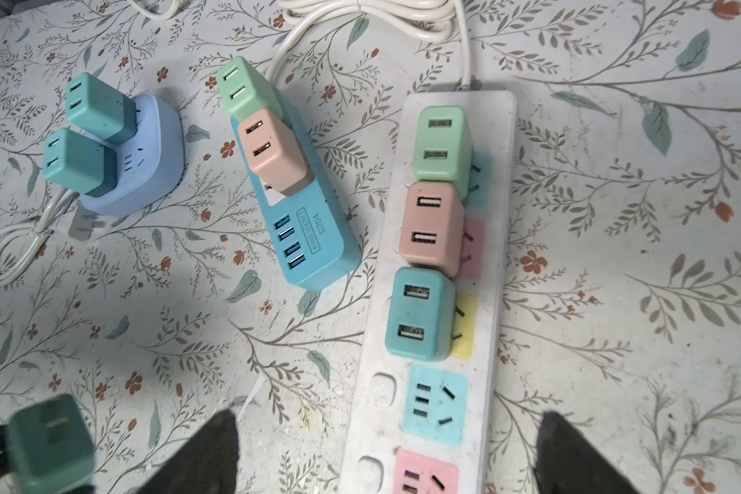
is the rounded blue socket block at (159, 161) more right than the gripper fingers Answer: No
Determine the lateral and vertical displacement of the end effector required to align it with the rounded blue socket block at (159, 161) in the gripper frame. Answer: Left 7.8 in and down 0.9 in
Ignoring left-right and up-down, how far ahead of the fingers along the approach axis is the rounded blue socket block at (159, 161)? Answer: Around 10.2 in
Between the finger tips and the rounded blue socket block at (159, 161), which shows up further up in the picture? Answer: The rounded blue socket block at (159, 161)
